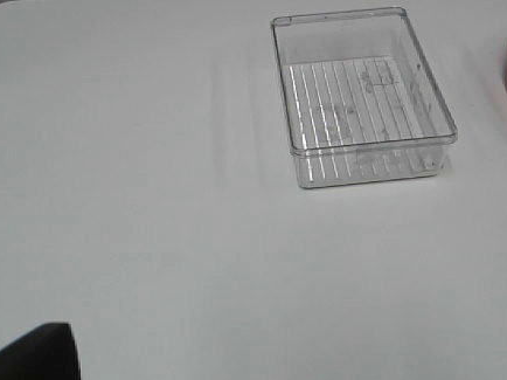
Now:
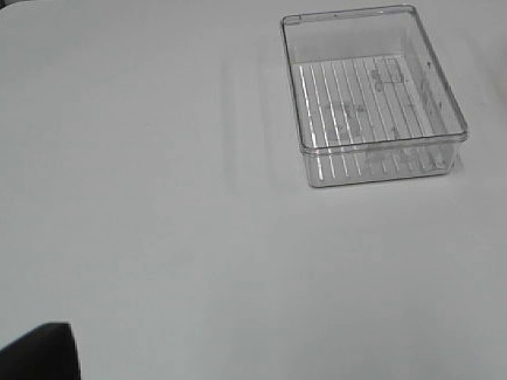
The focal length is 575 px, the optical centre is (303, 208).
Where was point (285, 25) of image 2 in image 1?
[276, 26]
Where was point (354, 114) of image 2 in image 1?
[344, 115]
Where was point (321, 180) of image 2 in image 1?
[311, 181]
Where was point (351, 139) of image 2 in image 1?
[341, 141]
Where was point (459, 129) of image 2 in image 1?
[449, 130]
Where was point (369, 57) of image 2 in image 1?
[360, 59]
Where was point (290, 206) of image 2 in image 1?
[280, 207]
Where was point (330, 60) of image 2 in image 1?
[320, 61]
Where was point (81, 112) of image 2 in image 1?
[70, 113]
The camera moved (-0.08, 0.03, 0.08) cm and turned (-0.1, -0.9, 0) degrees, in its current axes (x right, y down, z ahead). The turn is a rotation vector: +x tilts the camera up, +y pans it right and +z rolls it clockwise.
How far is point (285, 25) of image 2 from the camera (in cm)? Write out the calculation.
Same point in image 1: (276, 26)
Lens distortion: small
Without the rotation = (276, 26) rotated by (0.1, 0.9, 0) degrees = (285, 25)
Parallax in x = 285 - 285 = 0 px, too small to triangulate
Estimated depth: about 56.5 cm
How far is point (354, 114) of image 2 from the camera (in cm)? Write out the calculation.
Same point in image 1: (344, 115)
Lens distortion: small
Without the rotation = (344, 115) rotated by (0.1, 0.9, 0) degrees = (353, 114)
Parallax in x = 353 - 354 = -1 px, too small to triangulate
Estimated depth: about 54.3 cm
